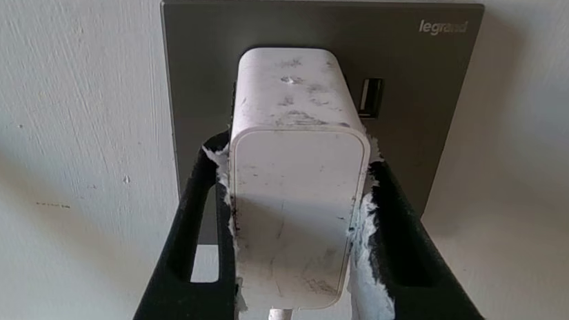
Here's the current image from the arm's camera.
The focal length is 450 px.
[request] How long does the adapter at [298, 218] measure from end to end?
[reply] Roughly 7.4 centimeters.
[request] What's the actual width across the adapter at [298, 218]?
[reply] Roughly 3.5 centimeters.
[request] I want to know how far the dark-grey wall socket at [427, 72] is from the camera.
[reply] Roughly 13.5 centimeters.
